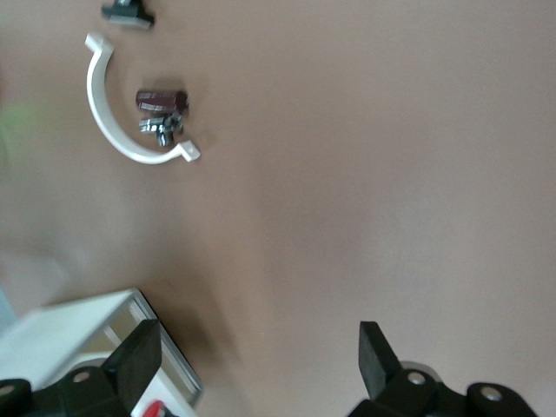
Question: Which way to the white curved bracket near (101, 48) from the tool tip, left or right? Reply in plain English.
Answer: With respect to the fingers, the white curved bracket near (101, 48) is located on the left.

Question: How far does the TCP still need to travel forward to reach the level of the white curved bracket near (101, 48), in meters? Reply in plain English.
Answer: The white curved bracket near (101, 48) lies ahead of the gripper tips, along the gripper axis, by 0.282m.

